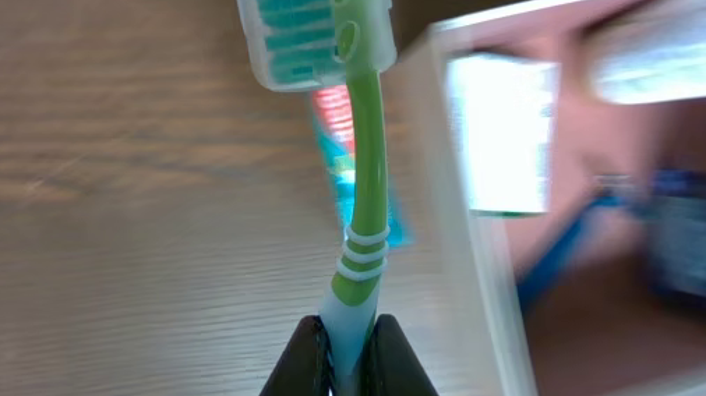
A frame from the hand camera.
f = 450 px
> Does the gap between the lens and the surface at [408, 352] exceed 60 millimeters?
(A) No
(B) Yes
(B) Yes
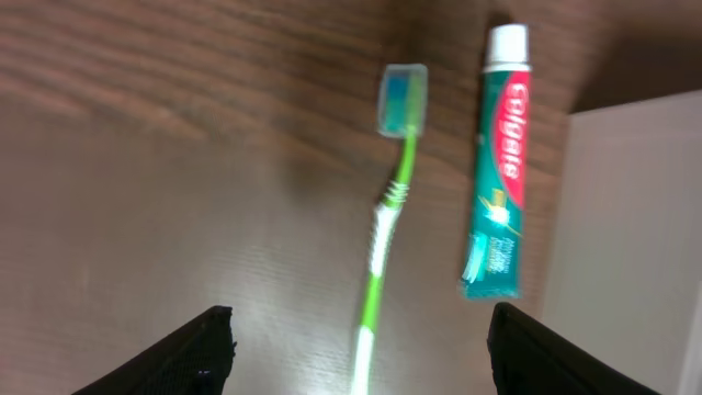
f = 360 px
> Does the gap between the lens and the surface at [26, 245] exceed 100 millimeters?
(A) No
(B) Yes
(B) Yes
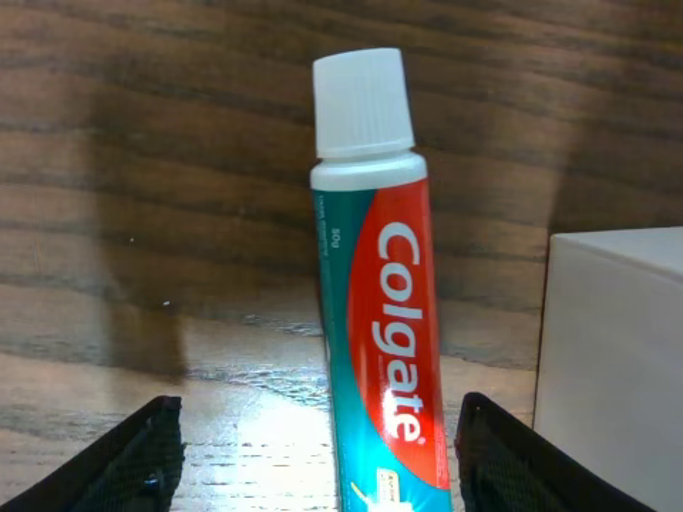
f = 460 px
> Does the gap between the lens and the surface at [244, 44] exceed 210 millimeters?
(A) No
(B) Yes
(A) No
